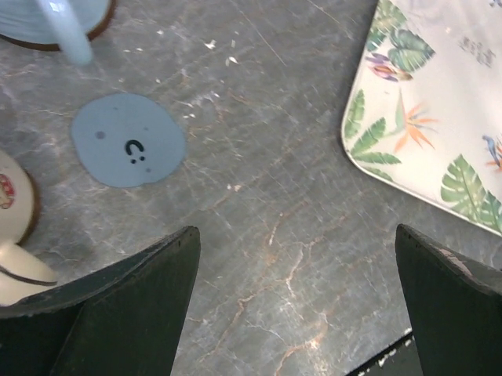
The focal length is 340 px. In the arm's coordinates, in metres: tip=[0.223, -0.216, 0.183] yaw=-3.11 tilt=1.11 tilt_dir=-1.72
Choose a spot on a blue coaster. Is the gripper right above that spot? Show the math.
Blue coaster: at (129, 142)
Where the gripper would land: (233, 244)
Error right in the picture ≈ -0.091 m
Error up in the picture ≈ 0.086 m
Picture right, in the arm's axes = (cos(yaw), sin(yaw)) = (cos(-3.11), sin(-3.11)) = (-1.000, -0.032)
Picture up, in the arm's axes = (-sin(yaw), cos(yaw)) = (0.032, -1.000)
Move = error right * picture right + error up * picture up = -0.091 * (-1.000, -0.032) + 0.086 * (0.032, -1.000) = (0.094, -0.083) m
Goal = tip + move = (0.223, -0.216) + (0.094, -0.083) = (0.317, -0.299) m
Distance to move = sqrt(0.094^2 + (-0.083)^2) = 0.125 m
Lined up (within 0.02 m)? 0.125 >= 0.02, so no
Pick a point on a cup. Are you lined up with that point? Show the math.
Cup: at (49, 21)
Where the gripper would land: (233, 244)
Error right in the picture ≈ -0.133 m
Error up in the picture ≈ 0.135 m
Picture right, in the arm's axes = (cos(yaw), sin(yaw)) = (cos(-3.11), sin(-3.11)) = (-1.000, -0.032)
Picture up, in the arm's axes = (-sin(yaw), cos(yaw)) = (0.032, -1.000)
Move = error right * picture right + error up * picture up = -0.133 * (-1.000, -0.032) + 0.135 * (0.032, -1.000) = (0.137, -0.131) m
Goal = tip + move = (0.223, -0.216) + (0.137, -0.131) = (0.360, -0.347) m
Distance to move = sqrt(0.137^2 + (-0.131)^2) = 0.190 m
Lined up (within 0.02 m)? 0.190 >= 0.02, so no
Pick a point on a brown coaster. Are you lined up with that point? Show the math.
Brown coaster: at (44, 47)
Where the gripper would land: (233, 244)
Error right in the picture ≈ -0.160 m
Error up in the picture ≈ 0.159 m
Picture right, in the arm's axes = (cos(yaw), sin(yaw)) = (cos(-3.11), sin(-3.11)) = (-1.000, -0.032)
Picture up, in the arm's axes = (-sin(yaw), cos(yaw)) = (0.032, -1.000)
Move = error right * picture right + error up * picture up = -0.160 * (-1.000, -0.032) + 0.159 * (0.032, -1.000) = (0.165, -0.154) m
Goal = tip + move = (0.223, -0.216) + (0.165, -0.154) = (0.388, -0.370) m
Distance to move = sqrt(0.165^2 + (-0.154)^2) = 0.226 m
Lined up (within 0.02 m)? 0.226 >= 0.02, so no
